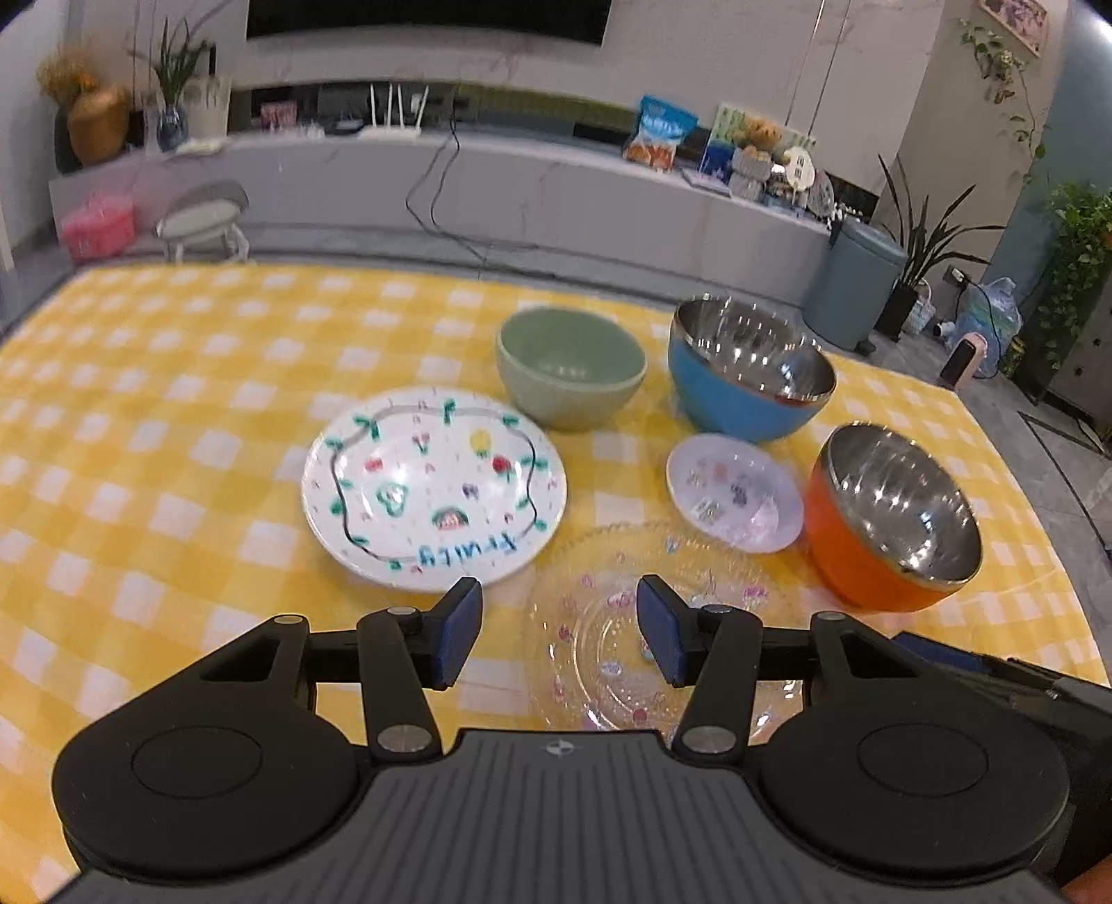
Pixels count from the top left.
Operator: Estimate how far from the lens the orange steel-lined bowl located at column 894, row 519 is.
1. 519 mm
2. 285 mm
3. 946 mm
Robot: 2
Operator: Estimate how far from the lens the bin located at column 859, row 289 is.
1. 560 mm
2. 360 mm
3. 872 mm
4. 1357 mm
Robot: 4
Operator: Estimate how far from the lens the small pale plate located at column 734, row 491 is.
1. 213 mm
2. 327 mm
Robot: 2
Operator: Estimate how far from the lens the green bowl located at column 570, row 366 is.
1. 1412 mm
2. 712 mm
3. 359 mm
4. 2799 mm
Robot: 3
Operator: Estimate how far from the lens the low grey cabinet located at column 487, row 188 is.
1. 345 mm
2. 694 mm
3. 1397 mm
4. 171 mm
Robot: 3
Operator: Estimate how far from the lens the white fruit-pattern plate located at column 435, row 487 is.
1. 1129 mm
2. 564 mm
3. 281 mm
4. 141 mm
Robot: 3
